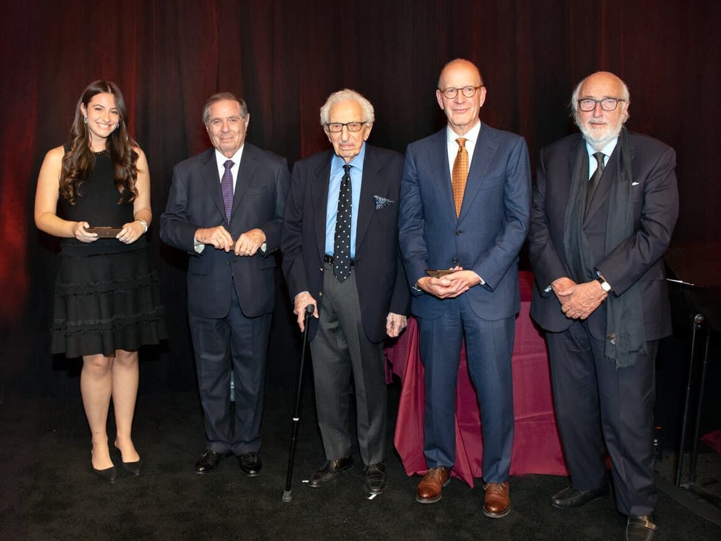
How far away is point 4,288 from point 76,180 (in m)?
1.75

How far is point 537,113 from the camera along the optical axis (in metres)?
4.67

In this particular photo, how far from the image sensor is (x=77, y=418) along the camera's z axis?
4391 millimetres

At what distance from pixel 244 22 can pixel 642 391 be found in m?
3.32

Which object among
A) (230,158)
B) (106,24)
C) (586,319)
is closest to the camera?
(586,319)

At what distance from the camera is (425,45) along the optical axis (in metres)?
4.64

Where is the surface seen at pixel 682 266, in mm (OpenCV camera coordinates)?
(1418, -17, 3169)

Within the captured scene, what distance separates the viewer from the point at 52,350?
3343mm

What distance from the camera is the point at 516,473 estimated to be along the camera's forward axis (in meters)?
3.47

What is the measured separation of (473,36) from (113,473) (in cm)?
332

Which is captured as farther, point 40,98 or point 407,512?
point 40,98

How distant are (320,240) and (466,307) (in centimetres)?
71

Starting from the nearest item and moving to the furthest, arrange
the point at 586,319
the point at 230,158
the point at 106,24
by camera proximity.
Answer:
the point at 586,319 < the point at 230,158 < the point at 106,24

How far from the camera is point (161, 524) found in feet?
9.91

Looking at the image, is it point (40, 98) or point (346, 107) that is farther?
point (40, 98)

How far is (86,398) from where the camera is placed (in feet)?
11.5

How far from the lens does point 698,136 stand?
4.68 meters

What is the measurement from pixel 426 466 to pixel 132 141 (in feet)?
7.02

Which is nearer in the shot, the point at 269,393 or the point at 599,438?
the point at 599,438

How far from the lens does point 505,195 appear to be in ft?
9.84

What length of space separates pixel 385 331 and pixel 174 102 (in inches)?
92.4

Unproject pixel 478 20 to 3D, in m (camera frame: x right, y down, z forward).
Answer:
(0.75, -1.60, 4.60)

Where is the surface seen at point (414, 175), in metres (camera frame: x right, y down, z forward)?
(0.23, -0.41, 3.11)
